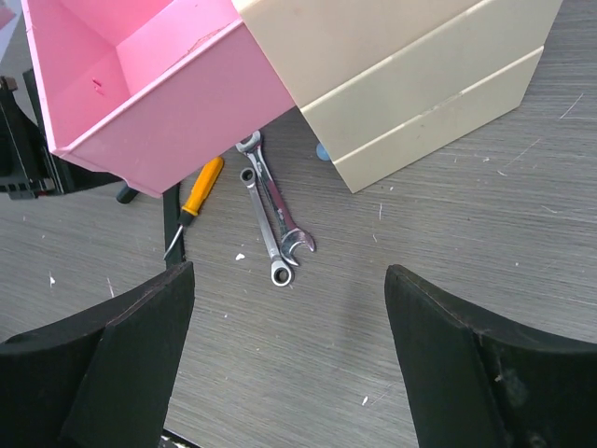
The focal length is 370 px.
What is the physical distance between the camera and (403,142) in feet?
0.992

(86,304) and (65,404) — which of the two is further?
(86,304)

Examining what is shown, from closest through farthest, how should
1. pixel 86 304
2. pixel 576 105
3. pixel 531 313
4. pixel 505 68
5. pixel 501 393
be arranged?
pixel 501 393, pixel 505 68, pixel 531 313, pixel 576 105, pixel 86 304

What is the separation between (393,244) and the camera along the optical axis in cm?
34.0

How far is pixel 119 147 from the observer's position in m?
0.189

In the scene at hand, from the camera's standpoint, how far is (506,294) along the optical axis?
0.299 m

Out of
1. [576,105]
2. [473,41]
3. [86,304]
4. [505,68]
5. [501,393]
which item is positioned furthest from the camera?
[86,304]

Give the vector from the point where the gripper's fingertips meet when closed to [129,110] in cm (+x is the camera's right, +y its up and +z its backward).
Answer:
(-7.5, 7.3, -2.1)

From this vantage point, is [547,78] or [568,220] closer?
[568,220]

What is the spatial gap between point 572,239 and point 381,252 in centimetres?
15.2

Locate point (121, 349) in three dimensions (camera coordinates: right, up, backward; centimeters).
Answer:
(-4.2, -2.9, -8.8)

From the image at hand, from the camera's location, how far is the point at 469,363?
0.078 meters

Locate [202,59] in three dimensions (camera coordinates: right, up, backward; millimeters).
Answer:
(-41, 76, -163)

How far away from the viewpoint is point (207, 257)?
0.406 metres

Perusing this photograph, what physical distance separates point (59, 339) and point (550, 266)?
0.336 meters

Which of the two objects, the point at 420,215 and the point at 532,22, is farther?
the point at 420,215

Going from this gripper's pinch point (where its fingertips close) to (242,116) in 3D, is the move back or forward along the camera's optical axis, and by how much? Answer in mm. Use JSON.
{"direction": "forward", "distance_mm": 57}

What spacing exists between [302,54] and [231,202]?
249 mm

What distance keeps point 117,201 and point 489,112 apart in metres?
0.434

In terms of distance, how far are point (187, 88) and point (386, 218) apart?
229 mm

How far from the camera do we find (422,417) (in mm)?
107

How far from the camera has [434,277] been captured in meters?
0.321

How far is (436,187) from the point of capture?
339 millimetres

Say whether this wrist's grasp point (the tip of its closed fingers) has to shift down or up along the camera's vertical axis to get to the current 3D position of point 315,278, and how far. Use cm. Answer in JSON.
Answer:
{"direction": "down", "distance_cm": 3.1}

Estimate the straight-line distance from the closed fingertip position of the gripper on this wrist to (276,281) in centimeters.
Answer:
21.8

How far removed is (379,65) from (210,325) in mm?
297

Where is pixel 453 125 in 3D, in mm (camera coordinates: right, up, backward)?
(137, 87, -310)
